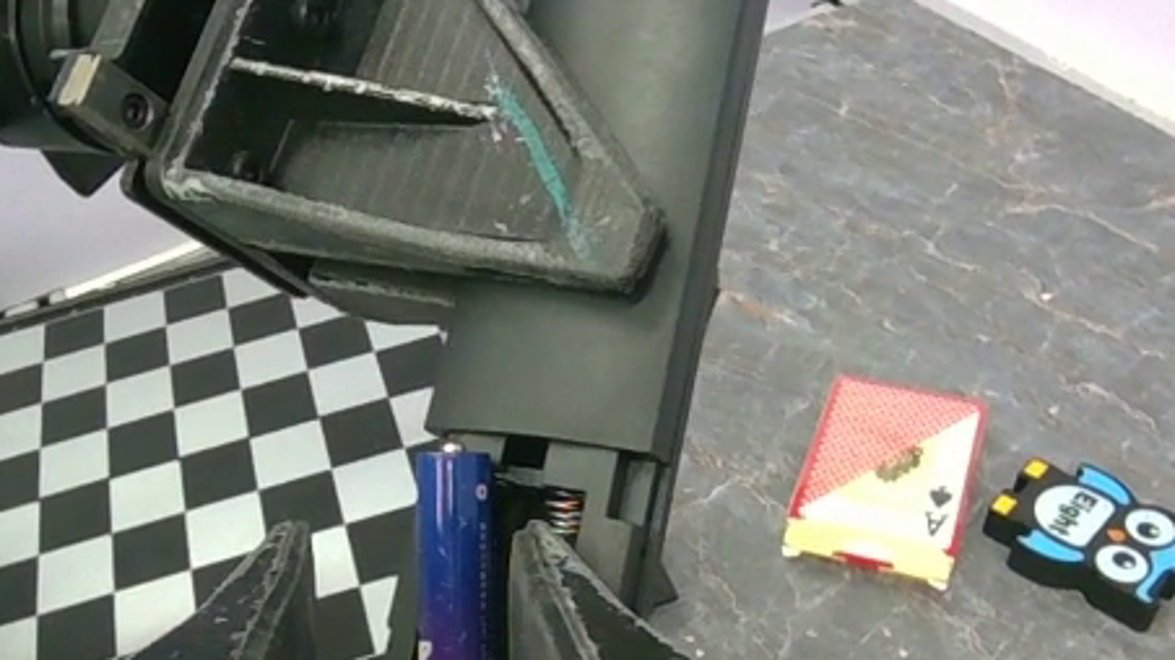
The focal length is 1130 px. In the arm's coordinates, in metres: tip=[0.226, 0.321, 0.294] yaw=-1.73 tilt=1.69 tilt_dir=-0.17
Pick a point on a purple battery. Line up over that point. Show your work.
Purple battery: pixel (453, 609)
Spot straight below the gripper: (414, 546)
Gap right in the image ~ 0.005 m
Gap up in the image ~ -0.006 m
Image right, in the arm's axes = (cos(yaw), sin(yaw)) = (cos(-1.73), sin(-1.73)) = (-0.159, -0.987)
Image up, in the arm's axes = (-sin(yaw), cos(yaw)) = (0.987, -0.159)
Move = gap right * image right + gap up * image up = 0.005 * (-0.159, -0.987) + (-0.006) * (0.987, -0.159) = (-0.007, -0.004) m
Goal = tip + move = (0.226, 0.321) + (-0.007, -0.004) = (0.219, 0.317) m
Length of the move = sqrt((-0.007)**2 + (-0.004)**2) = 0.008 m
Lined up already (within 0.02 m)? 0.008 < 0.02, so yes
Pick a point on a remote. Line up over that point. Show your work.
Remote: pixel (661, 24)
Spot straight below the gripper: (414, 546)
Gap right in the image ~ 0.042 m
Gap up in the image ~ 0.061 m
Image right, in the arm's axes = (cos(yaw), sin(yaw)) = (cos(-1.73), sin(-1.73)) = (-0.159, -0.987)
Image up, in the arm's axes = (-sin(yaw), cos(yaw)) = (0.987, -0.159)
Move = gap right * image right + gap up * image up = 0.042 * (-0.159, -0.987) + 0.061 * (0.987, -0.159) = (0.054, -0.051) m
Goal = tip + move = (0.226, 0.321) + (0.054, -0.051) = (0.280, 0.270) m
Length of the move = sqrt(0.054**2 + (-0.051)**2) = 0.074 m
Lined up already (within 0.02 m)? 0.074 >= 0.02, so no
